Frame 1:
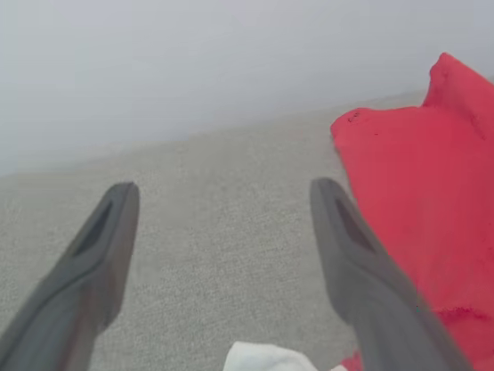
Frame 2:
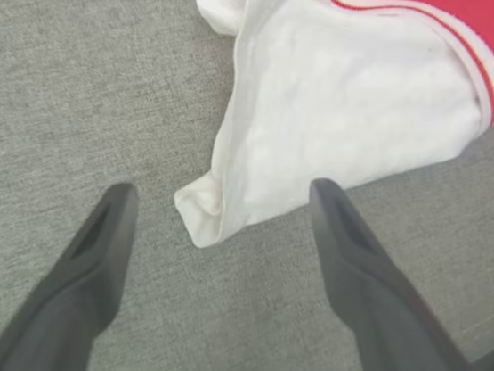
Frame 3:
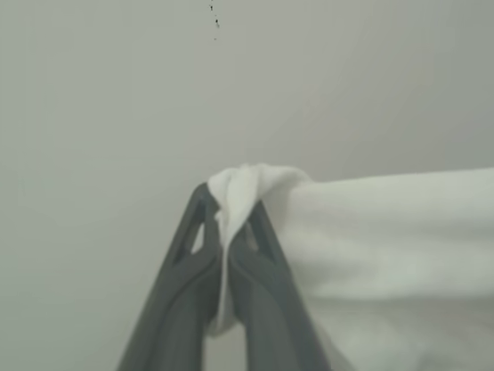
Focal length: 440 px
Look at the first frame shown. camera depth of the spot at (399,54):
25.7 inches
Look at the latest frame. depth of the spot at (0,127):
18.2 inches
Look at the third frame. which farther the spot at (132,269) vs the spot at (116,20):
the spot at (132,269)
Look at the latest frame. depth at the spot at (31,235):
19.7 inches
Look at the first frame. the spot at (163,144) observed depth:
17.5 inches
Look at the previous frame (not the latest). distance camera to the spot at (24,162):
5.8 inches
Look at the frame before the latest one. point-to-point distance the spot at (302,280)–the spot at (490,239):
3.5 inches
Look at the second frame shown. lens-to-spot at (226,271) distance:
6.2 inches
